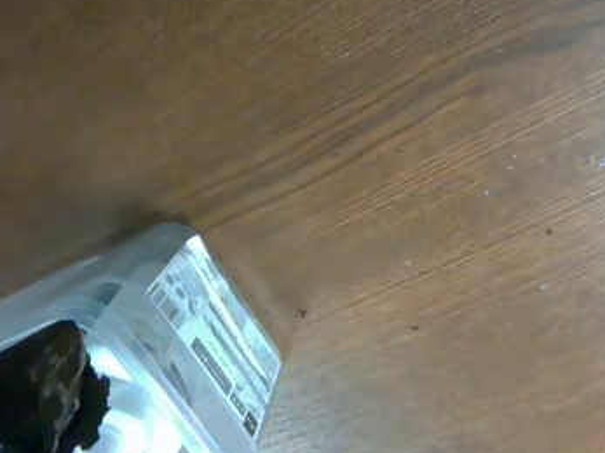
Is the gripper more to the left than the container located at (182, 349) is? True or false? False
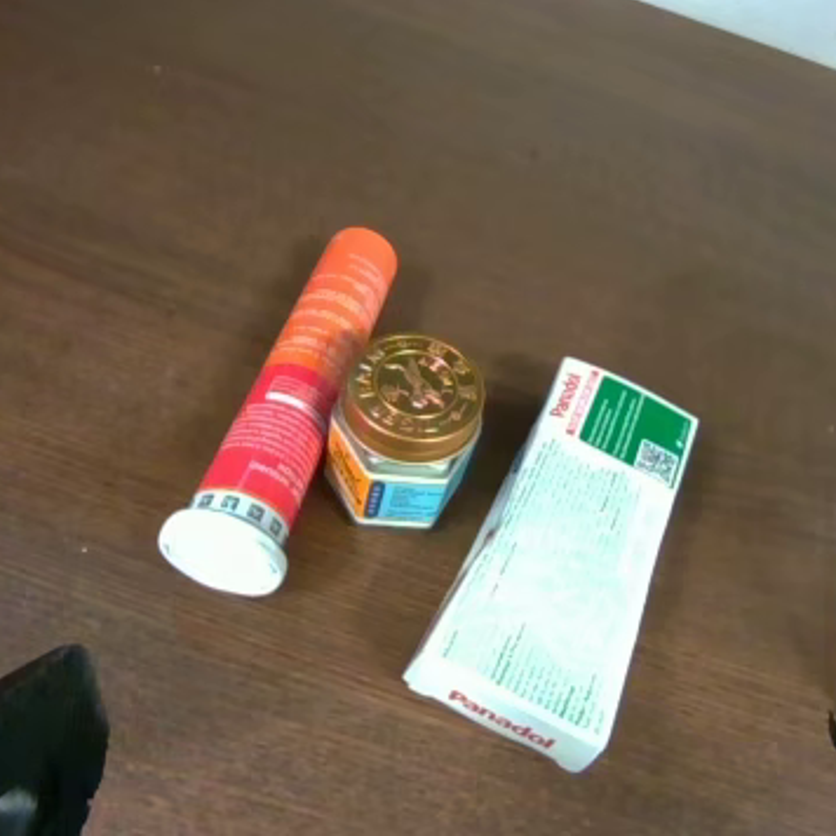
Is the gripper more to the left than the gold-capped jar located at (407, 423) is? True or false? False
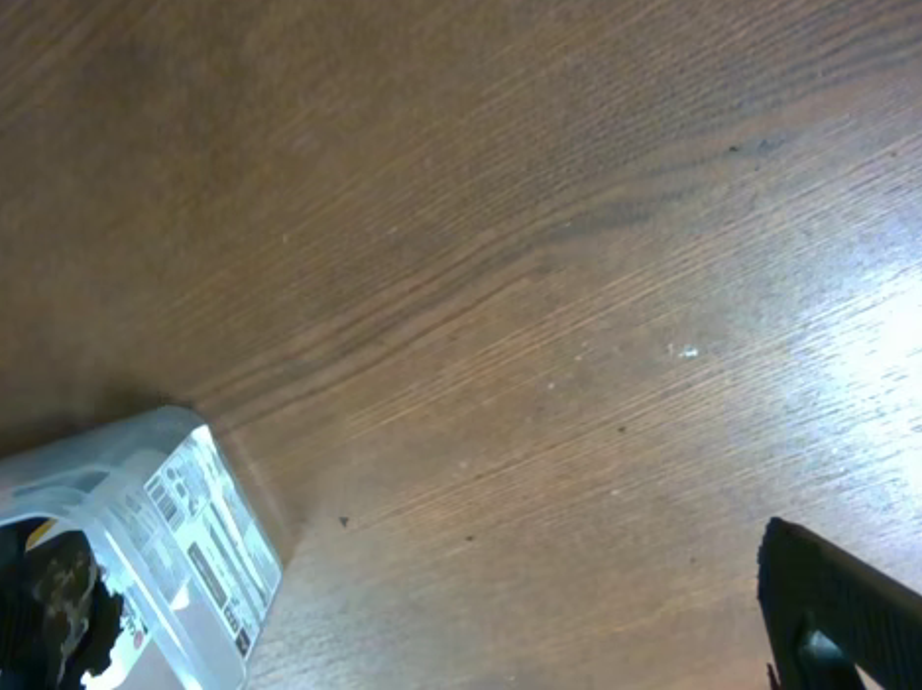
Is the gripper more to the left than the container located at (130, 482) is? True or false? False
